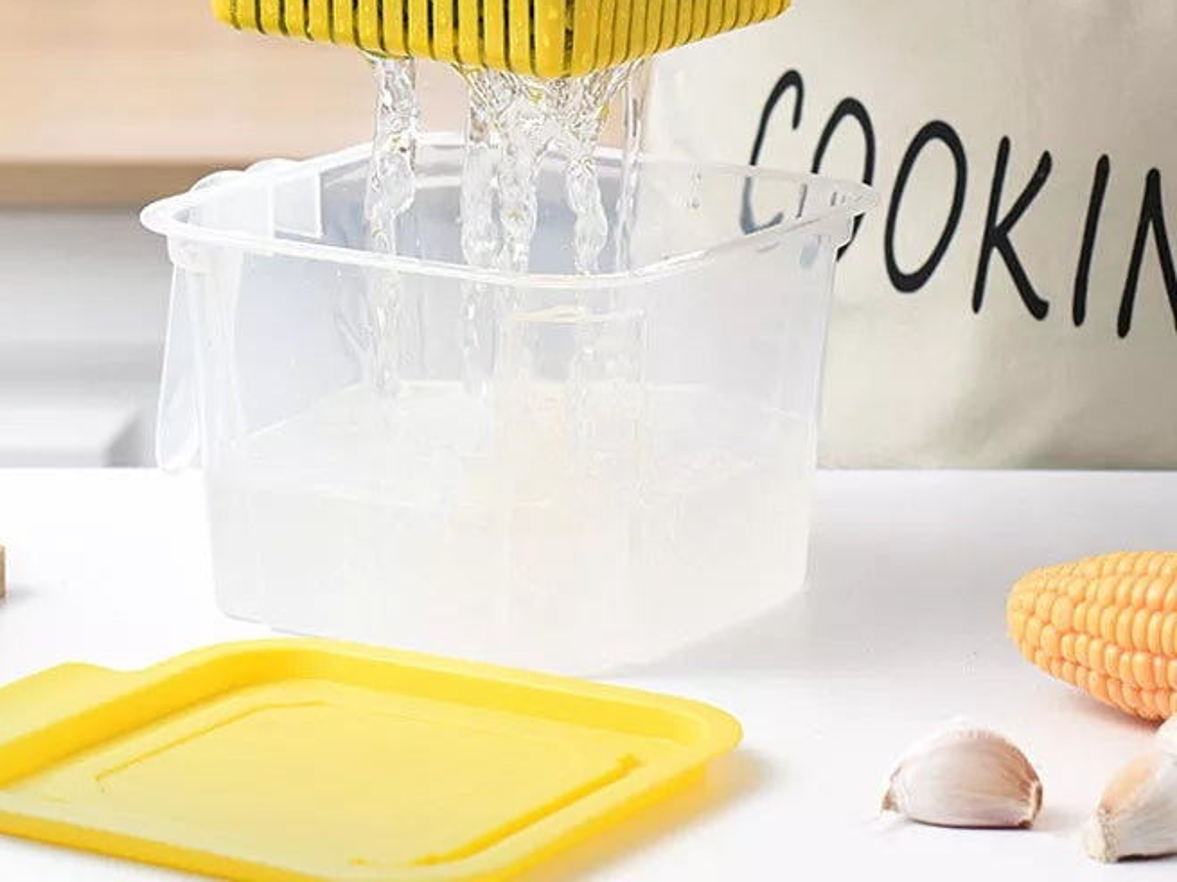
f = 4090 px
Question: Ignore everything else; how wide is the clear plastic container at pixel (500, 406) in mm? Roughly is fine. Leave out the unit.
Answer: 119

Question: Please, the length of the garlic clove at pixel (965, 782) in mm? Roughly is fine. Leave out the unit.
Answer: 32

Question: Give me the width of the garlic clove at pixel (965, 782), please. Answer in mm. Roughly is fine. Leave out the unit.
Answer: 20

